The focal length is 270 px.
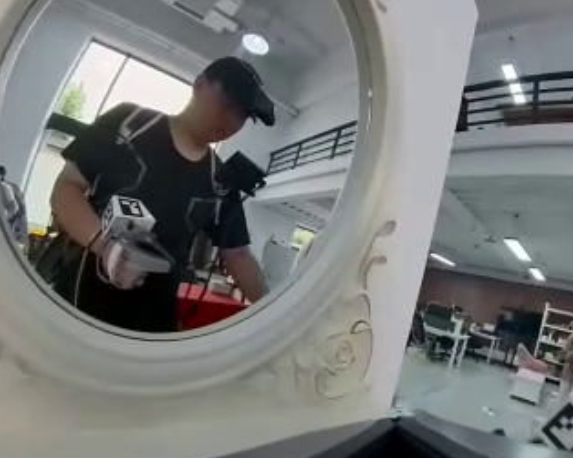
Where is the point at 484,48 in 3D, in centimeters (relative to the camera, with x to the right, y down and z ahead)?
(266.9, -297.6, 325.8)

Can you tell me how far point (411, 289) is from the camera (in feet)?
1.743

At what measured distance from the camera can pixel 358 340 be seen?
40.6cm

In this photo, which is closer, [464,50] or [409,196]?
[409,196]

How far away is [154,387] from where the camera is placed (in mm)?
262

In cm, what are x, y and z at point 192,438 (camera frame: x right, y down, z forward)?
(-12.6, 22.7, 27.5)

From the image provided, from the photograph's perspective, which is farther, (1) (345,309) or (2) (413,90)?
(2) (413,90)

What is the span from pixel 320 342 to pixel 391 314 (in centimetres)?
19.0

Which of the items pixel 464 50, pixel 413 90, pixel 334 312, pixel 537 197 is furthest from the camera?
pixel 537 197

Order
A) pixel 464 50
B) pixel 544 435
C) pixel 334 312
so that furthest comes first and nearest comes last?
pixel 464 50 → pixel 334 312 → pixel 544 435

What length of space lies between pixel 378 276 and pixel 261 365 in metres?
0.226

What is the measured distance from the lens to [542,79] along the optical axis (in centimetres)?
199.5

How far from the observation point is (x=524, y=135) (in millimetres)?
1829

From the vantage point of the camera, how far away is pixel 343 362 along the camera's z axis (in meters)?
0.389

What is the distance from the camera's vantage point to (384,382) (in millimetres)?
504

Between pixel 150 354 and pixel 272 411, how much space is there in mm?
179

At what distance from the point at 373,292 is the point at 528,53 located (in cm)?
483.4

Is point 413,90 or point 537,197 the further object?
point 537,197

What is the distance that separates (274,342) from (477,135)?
287.6 centimetres

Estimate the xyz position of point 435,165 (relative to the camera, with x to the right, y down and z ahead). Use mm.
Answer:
(313, -154, 553)

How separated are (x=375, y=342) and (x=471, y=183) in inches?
111.50

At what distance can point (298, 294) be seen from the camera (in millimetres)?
365

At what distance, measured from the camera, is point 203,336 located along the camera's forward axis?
0.317m
